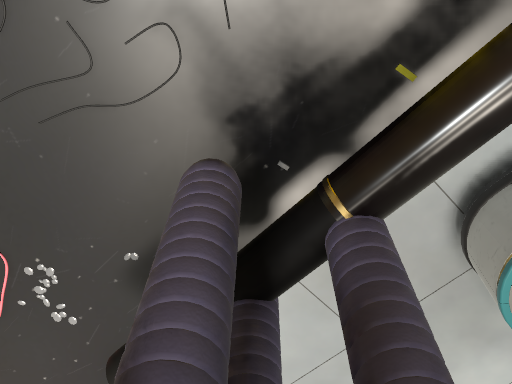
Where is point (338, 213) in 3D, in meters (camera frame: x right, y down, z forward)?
(0.021, 0.005, 0.119)

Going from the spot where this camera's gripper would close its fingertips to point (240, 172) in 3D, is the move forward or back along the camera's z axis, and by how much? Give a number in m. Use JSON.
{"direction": "forward", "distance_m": 0.022}

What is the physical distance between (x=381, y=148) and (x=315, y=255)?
0.108 feet

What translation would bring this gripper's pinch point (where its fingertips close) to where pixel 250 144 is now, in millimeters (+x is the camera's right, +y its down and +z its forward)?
(-6, -26, 17)

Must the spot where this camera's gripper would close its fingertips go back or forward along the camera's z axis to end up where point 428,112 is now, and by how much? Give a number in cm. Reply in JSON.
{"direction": "back", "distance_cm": 3.1}

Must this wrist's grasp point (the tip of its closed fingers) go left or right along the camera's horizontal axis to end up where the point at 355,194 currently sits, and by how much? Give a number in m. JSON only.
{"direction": "right", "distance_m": 0.021}

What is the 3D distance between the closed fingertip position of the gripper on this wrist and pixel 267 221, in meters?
0.031

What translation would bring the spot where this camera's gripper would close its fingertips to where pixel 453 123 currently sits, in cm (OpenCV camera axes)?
(4.1, -2.5, -3.4)

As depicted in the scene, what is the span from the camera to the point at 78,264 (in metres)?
0.184

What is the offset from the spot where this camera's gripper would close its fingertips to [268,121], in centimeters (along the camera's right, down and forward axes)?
(0.0, -3.3, 1.3)

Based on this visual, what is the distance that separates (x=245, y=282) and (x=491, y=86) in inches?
3.10

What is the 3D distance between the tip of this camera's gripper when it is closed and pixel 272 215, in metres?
0.029

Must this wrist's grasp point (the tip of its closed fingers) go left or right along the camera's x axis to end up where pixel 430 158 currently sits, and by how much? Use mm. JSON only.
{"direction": "right", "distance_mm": 37}

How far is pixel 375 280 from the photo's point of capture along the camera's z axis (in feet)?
0.317

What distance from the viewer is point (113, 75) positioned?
149 mm

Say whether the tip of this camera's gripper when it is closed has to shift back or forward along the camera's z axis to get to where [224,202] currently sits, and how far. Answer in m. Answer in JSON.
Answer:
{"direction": "back", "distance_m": 0.034}

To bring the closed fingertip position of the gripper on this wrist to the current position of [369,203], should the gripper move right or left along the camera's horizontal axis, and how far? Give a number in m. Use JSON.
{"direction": "right", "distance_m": 0.024}

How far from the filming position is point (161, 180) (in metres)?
0.166

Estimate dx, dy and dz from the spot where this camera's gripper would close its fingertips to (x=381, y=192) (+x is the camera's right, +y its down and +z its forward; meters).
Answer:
(0.027, -0.010, -0.026)
